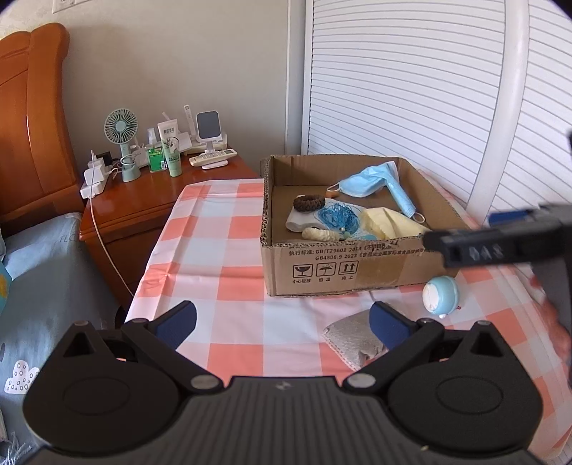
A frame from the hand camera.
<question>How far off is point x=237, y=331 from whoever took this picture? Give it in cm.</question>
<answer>26.9</answer>
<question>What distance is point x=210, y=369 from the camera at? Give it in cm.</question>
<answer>23.3</answer>
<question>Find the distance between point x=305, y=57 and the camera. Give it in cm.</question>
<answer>84.5</answer>
